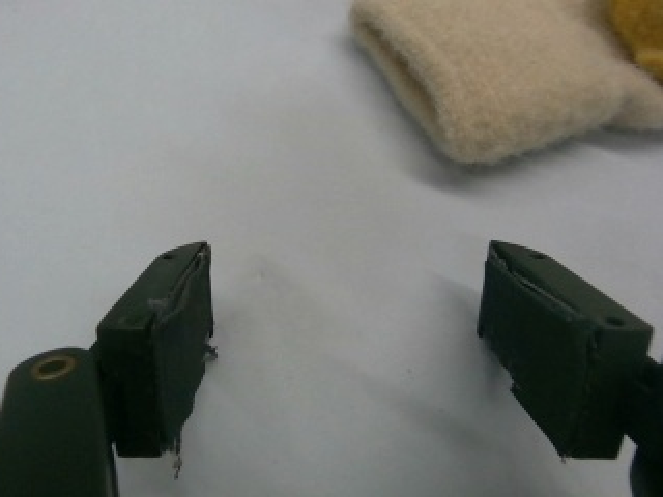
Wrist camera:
| the surface at x=280, y=206 depth value | 13 centimetres |
| the surface at x=63, y=69 z distance from camera | 15 centimetres |
| depth reading for the surface at x=599, y=274 | 12 centimetres |
| the surface at x=373, y=201 camera distance | 13 centimetres |
| depth at the surface at x=270, y=247 | 12 centimetres |
